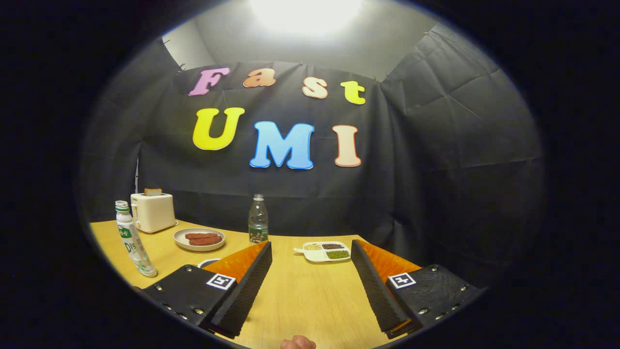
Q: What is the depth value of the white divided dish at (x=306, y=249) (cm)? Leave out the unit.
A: 45.1
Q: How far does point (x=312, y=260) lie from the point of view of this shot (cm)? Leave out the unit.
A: 38.3
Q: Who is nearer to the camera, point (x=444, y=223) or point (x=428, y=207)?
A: point (x=444, y=223)
